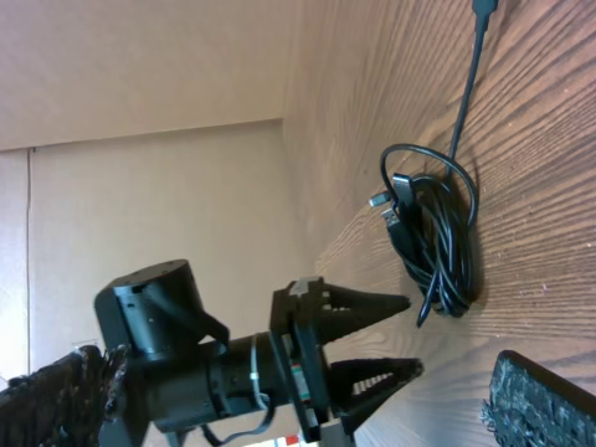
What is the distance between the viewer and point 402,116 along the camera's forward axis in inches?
13.78

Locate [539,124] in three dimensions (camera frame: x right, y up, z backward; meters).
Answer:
(0.122, 0.050, -0.199)

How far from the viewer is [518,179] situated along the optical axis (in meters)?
0.222

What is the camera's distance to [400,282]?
43.6 cm

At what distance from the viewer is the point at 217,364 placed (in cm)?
29.3

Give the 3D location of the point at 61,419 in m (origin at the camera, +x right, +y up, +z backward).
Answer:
(-0.043, -0.035, -0.073)

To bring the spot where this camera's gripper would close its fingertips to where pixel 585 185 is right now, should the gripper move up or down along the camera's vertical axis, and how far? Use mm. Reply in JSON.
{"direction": "up", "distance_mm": 52}

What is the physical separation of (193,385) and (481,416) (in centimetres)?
22.6

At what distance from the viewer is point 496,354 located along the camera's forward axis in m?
0.279

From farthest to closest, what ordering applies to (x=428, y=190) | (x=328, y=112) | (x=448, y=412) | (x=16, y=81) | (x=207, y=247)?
(x=207, y=247), (x=16, y=81), (x=328, y=112), (x=448, y=412), (x=428, y=190)

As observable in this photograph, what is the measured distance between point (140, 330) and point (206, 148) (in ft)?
2.742

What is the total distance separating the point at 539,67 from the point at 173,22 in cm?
61.3

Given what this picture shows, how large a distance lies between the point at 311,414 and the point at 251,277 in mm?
725

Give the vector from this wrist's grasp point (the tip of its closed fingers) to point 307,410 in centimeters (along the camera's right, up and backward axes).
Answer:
(0.5, -9.7, -18.8)

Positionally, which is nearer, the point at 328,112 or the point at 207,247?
the point at 328,112

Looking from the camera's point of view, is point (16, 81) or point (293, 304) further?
point (16, 81)

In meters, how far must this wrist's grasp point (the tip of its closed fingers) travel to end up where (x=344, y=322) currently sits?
0.186

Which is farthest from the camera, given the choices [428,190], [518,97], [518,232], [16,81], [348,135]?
[16,81]

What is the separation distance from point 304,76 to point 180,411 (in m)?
0.566

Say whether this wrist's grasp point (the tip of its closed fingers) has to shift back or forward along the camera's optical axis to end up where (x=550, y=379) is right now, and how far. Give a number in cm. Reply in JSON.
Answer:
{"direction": "back", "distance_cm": 2.0}

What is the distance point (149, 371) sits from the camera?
293mm

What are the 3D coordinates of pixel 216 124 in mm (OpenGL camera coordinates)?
(-201, 245, -1001)

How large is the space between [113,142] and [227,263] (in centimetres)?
42.9

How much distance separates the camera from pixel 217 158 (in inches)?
41.63

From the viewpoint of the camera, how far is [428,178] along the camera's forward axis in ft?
1.004

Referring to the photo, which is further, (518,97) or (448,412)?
(448,412)

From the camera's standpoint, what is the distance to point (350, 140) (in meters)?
0.508
